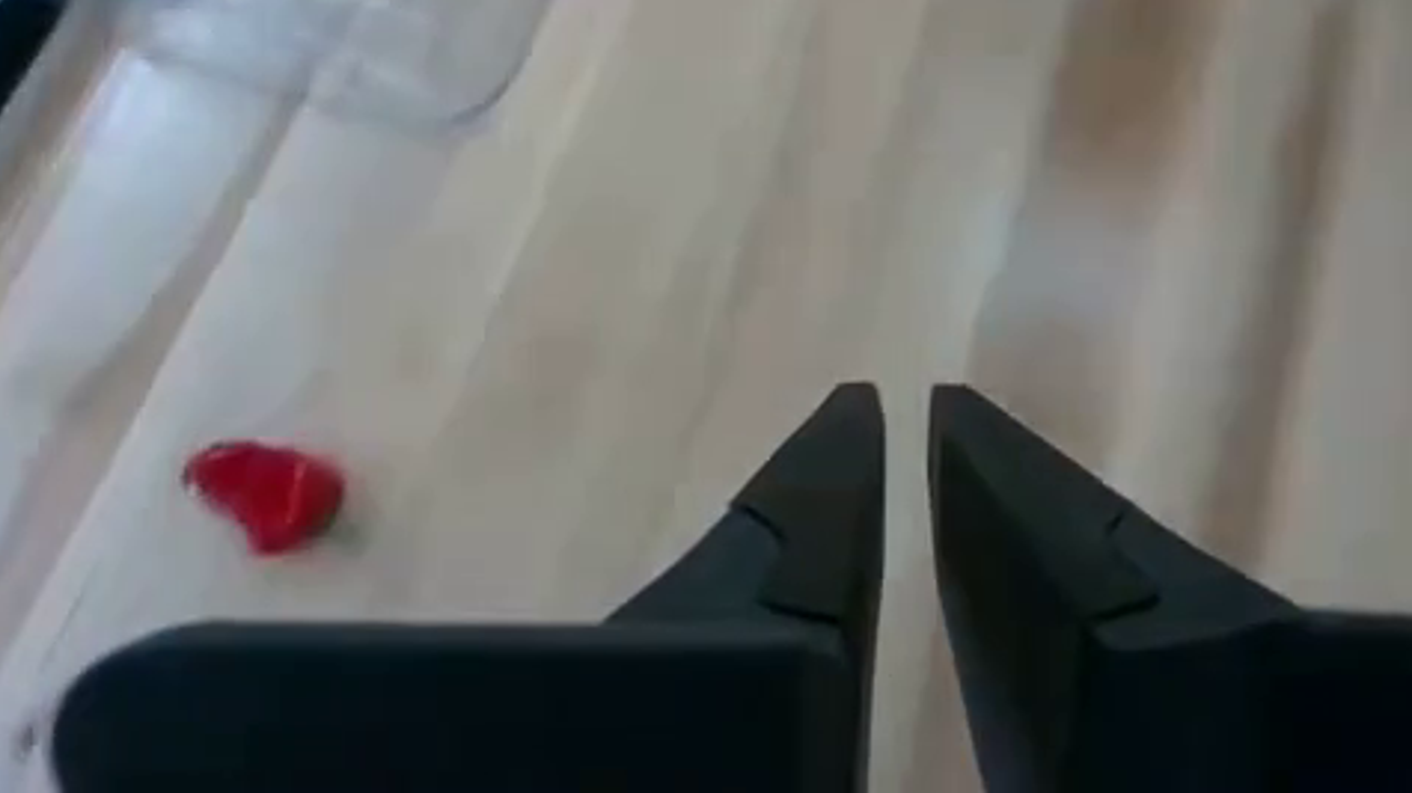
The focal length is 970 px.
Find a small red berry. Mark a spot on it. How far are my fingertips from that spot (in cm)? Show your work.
Where the fingertips would meet: at (913, 434), depth ~ 11.0 cm
Small red berry: at (271, 485), depth ~ 24.8 cm
Forward = object depth - fingertip depth = 24.8 - 11.0 = 13.8 cm
Right of the fingertips ~ -15.3 cm
Down from the fingertips ~ 3.8 cm
Total distance = sqrt(forward**2 + right**2 + down**2) = sqrt(13.8**2 + (-15.3)**2 + 3.8**2) = 21.0 cm
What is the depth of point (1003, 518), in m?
0.074
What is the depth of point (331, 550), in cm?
25.9
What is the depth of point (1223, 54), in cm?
29.7
